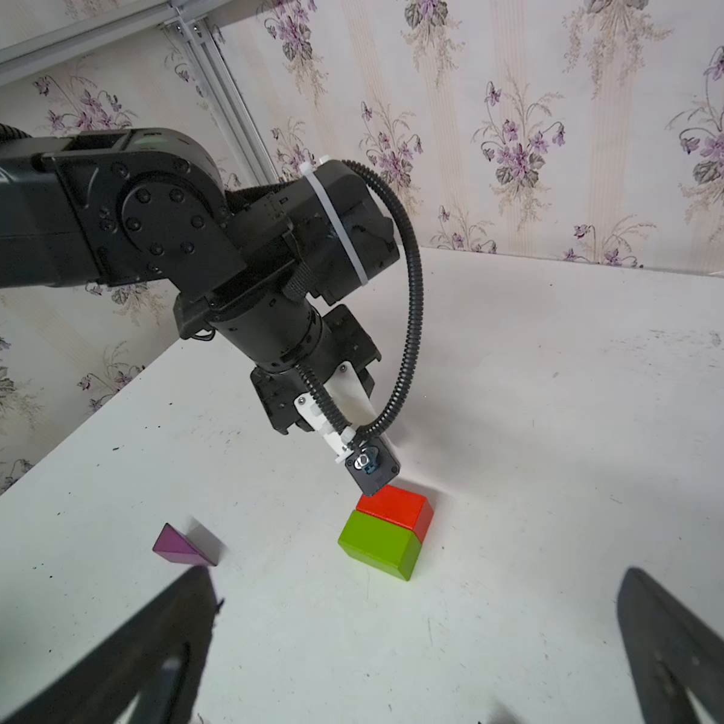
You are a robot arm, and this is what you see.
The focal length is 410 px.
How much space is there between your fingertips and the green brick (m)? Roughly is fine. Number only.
0.26

